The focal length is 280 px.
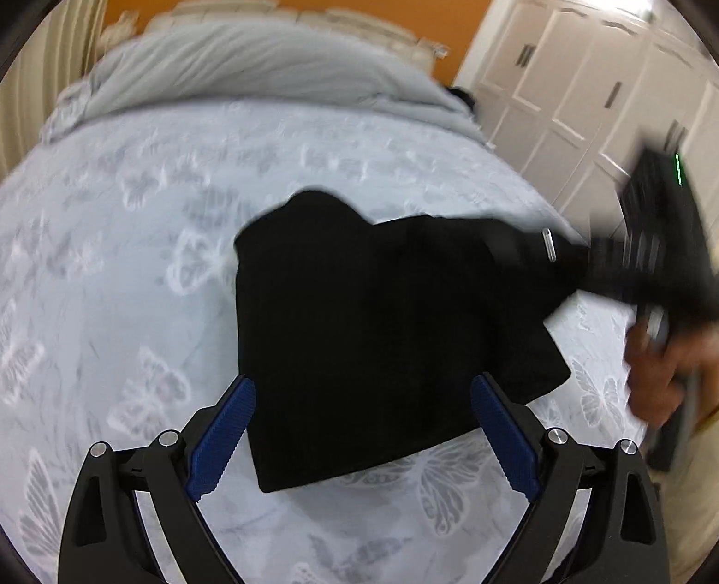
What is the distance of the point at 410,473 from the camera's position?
17.6cm

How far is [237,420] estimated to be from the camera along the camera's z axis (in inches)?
3.70

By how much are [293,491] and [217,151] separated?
0.49 meters

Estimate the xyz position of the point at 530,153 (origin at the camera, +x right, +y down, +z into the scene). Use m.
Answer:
(1.095, -0.906, 1.450)

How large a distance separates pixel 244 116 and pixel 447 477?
75.5 cm

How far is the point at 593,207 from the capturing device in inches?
43.66

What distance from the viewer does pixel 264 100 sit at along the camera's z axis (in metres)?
0.69

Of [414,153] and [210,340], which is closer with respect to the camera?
[210,340]

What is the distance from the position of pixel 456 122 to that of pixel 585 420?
3.929 feet

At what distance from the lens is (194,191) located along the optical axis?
31.3 centimetres

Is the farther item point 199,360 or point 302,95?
point 302,95

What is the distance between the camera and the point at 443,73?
170.3cm

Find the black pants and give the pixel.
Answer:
[362,322]

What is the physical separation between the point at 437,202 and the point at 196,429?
19.41 inches

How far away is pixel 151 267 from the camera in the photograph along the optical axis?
222 mm

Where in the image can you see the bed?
(108, 267)

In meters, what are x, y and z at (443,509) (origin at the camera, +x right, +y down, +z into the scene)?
(0.062, 0.161, 0.160)

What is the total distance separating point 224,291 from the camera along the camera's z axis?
235 millimetres

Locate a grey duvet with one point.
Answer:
(251,60)

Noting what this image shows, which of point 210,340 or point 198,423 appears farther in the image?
point 210,340
